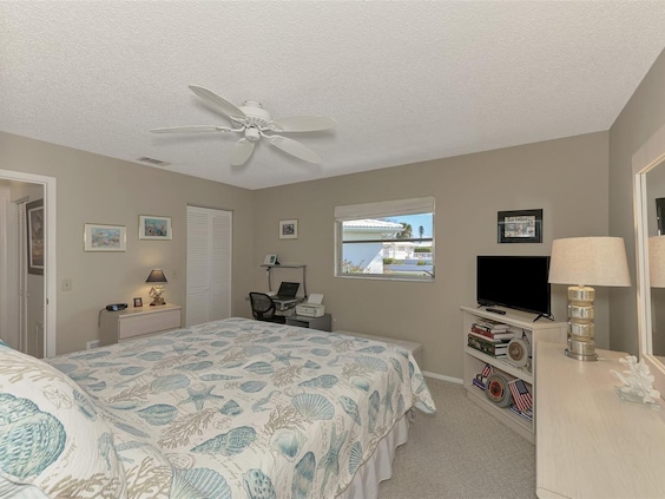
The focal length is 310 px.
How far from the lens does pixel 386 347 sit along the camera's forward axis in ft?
7.50

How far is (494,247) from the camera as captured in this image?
3230mm

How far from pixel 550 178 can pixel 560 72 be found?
54.3 inches

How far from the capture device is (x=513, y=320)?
2.59 metres

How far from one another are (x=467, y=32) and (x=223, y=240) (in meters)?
4.23

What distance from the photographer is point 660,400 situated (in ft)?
4.07

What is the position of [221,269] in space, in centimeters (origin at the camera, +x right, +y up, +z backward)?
(-174, -32, -487)

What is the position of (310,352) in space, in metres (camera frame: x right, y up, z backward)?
(-0.15, -0.71, -2.17)

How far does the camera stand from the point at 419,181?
373 centimetres

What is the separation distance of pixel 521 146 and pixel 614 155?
73 cm

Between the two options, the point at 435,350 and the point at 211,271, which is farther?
the point at 211,271

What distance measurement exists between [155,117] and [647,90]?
3328 mm

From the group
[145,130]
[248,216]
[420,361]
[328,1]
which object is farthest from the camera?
[248,216]

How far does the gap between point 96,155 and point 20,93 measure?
4.61 ft

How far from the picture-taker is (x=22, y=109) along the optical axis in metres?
2.36

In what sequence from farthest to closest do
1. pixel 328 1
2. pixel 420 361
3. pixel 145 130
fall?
pixel 420 361 → pixel 145 130 → pixel 328 1

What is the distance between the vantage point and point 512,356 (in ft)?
8.69

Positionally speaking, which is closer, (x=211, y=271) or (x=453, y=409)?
(x=453, y=409)

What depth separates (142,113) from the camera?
2411 millimetres

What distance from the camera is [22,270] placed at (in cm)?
384

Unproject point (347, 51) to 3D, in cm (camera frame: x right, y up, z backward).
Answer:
(8, 104, -164)

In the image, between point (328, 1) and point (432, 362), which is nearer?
point (328, 1)

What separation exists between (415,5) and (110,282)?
395 centimetres
